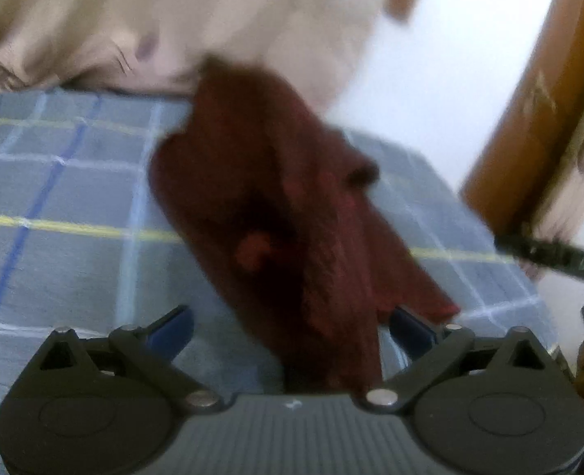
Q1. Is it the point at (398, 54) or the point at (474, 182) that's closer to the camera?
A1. The point at (398, 54).

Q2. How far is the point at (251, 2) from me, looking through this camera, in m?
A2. 0.400m.

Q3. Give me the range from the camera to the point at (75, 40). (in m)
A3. 0.360m.

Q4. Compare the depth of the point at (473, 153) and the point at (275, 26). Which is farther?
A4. The point at (473, 153).

